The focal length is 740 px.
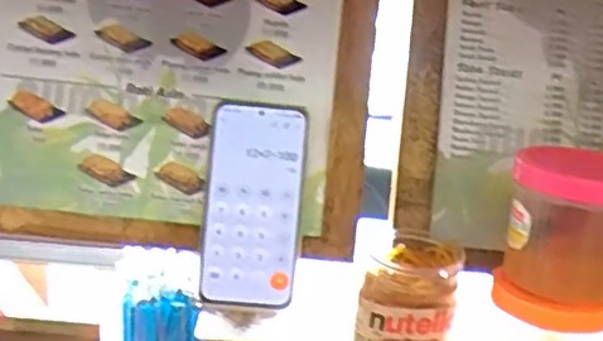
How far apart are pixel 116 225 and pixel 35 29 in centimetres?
18.0

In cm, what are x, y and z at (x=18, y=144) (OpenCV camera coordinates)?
(-23.8, -2.2, 63.0)

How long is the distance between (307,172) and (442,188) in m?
0.114

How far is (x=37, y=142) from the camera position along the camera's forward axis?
2.063ft

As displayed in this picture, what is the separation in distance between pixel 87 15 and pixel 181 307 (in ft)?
1.069

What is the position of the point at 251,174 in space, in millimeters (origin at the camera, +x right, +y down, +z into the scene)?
(-40, 4, 604)

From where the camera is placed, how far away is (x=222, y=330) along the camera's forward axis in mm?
618

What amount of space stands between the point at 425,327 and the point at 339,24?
0.870ft

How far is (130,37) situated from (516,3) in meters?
0.333

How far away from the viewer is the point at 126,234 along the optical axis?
24.43 inches

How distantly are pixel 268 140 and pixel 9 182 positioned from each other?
0.733 feet

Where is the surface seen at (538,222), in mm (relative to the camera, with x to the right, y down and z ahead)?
(164, 36, 510)

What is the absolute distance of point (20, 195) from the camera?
63.1 cm

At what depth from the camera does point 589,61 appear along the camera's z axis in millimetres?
634

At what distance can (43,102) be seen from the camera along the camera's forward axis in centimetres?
63.0

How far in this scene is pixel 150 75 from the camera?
0.638m

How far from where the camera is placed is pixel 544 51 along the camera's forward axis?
0.634 m

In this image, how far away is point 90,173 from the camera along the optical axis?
2.062ft
